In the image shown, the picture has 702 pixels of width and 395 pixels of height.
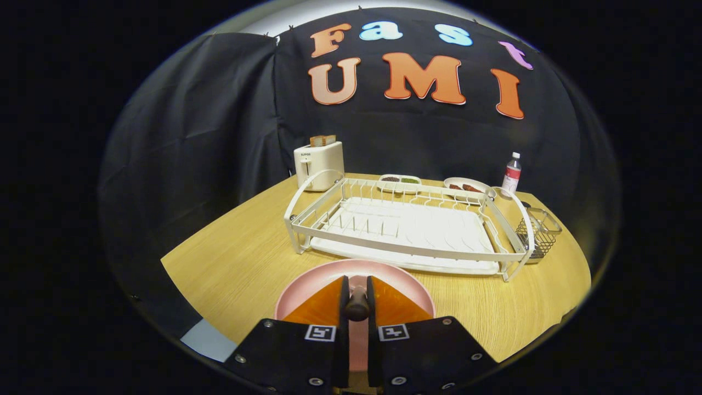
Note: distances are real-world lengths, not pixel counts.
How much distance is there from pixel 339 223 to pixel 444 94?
718 millimetres

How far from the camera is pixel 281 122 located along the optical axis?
81.1 centimetres

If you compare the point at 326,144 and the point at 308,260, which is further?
the point at 326,144

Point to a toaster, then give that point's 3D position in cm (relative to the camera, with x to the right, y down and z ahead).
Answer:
(319, 164), at (-10.7, -13.8, 51.2)

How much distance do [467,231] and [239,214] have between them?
599mm

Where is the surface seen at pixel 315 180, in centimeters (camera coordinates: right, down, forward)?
(-12.5, -8.7, 53.8)

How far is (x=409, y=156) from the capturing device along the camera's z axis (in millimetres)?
737

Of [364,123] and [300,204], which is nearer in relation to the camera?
[300,204]

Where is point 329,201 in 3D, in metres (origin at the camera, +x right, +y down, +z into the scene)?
(-0.070, -0.010, 0.472)

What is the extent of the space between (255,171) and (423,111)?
2.800 ft

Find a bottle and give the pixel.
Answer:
[512,174]

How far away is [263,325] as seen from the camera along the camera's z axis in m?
0.060

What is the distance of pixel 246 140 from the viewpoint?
71.2 centimetres

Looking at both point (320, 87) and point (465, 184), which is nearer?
point (465, 184)

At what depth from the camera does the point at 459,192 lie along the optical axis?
1.297 feet

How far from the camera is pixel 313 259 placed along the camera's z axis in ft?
0.969

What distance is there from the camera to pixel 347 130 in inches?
30.44

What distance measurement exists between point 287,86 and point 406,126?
2.224 feet

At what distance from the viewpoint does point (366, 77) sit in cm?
60.4
